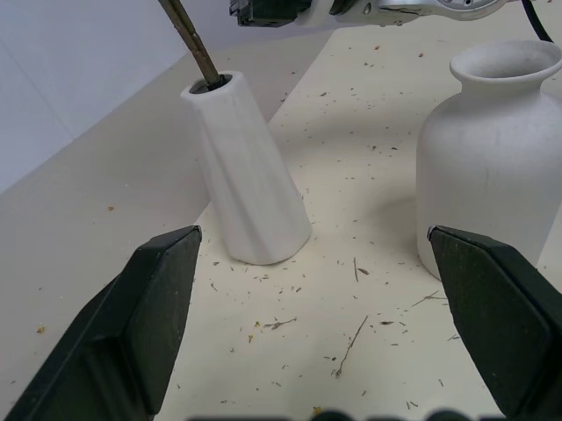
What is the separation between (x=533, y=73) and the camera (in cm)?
14.5

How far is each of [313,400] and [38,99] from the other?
1.915 ft

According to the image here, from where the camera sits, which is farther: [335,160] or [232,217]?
[335,160]

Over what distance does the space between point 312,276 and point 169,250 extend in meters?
0.163

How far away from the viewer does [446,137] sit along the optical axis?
0.161m

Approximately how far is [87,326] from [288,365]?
0.499ft

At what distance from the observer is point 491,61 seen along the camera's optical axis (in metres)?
0.155

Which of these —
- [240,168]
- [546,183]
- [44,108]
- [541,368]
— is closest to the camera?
[541,368]

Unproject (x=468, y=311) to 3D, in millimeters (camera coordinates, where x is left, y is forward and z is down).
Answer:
(-46, 83, 24)

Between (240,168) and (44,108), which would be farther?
(44,108)

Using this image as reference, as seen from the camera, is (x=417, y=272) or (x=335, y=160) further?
(x=335, y=160)

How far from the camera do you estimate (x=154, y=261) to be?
0.074m

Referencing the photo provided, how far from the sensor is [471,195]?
160 millimetres

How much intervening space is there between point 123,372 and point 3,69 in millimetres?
601

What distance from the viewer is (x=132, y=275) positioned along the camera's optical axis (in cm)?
7.0

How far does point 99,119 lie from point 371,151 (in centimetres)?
47.3

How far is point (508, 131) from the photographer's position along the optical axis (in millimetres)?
145

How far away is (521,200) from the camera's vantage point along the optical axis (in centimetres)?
15.3

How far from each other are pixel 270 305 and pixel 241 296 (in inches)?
0.87

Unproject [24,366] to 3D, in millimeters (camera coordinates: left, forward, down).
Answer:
(176, 234, 106)

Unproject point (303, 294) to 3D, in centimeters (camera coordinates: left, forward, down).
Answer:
(-1.4, 22.4, 5.3)

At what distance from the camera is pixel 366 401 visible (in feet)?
0.556

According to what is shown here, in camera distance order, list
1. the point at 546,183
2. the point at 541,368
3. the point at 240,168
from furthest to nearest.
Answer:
the point at 240,168 > the point at 546,183 > the point at 541,368
